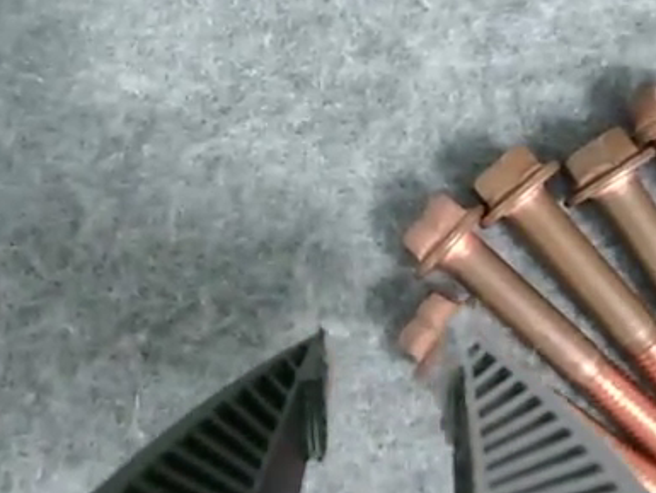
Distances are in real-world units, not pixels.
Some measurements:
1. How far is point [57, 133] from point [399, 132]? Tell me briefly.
The distance of point [57, 133] from point [399, 132] is about 8.2 cm.
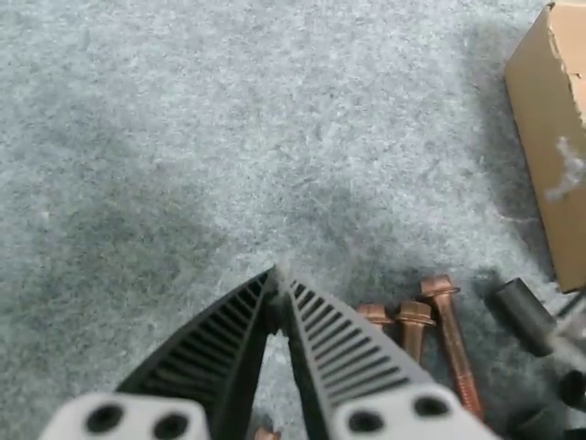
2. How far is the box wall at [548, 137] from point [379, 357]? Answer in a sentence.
The distance of the box wall at [548, 137] from point [379, 357] is about 19.4 cm.
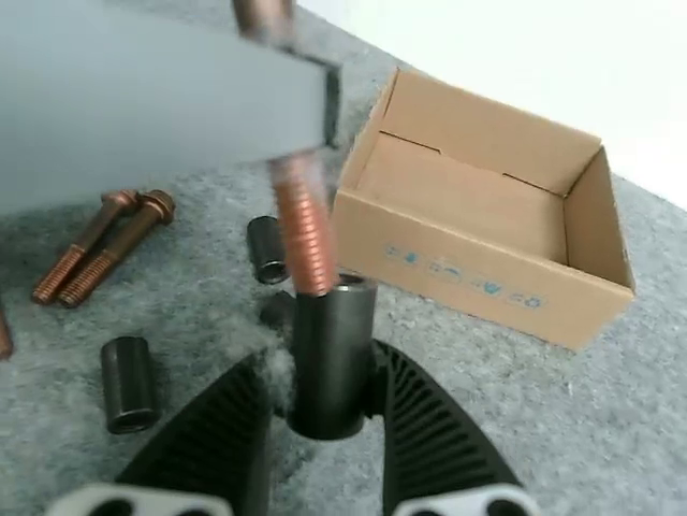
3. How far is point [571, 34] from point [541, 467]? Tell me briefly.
The distance of point [571, 34] from point [541, 467] is about 33.2 cm.
